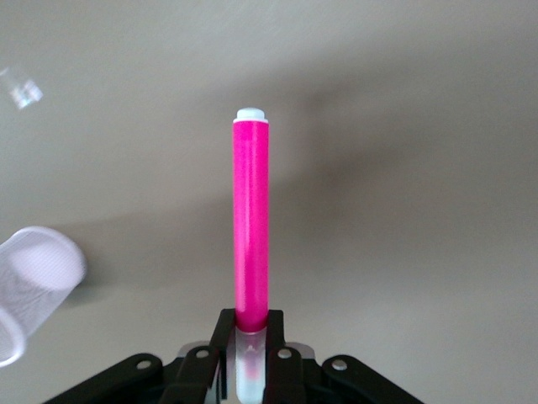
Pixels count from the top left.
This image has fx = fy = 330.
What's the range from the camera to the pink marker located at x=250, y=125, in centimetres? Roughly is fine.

13 centimetres

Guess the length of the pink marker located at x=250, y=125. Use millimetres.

98 millimetres

